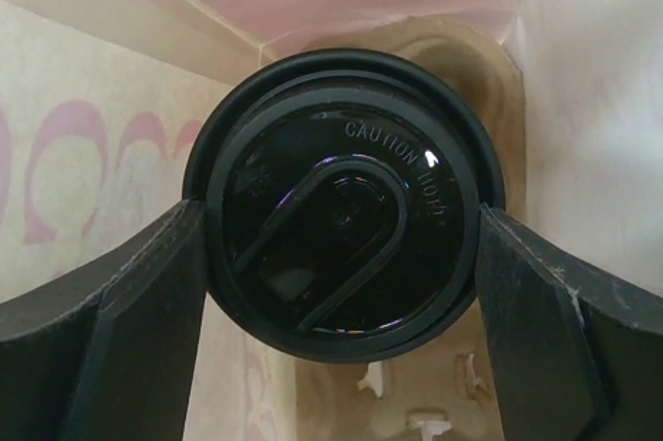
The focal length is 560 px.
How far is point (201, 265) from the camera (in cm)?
13.5
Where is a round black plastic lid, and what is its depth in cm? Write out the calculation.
Location: (344, 171)
Endpoints: (293, 352), (384, 55)
Size in pixels = √((384 − 293)² + (352 − 55)²) = 311 px
Real size ≈ 7.9 cm
Depth = focal length × real size ÷ size in pixels = 560 × 7.9 ÷ 311 = 14.2 cm
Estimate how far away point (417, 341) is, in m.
0.15
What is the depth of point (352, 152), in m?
0.14
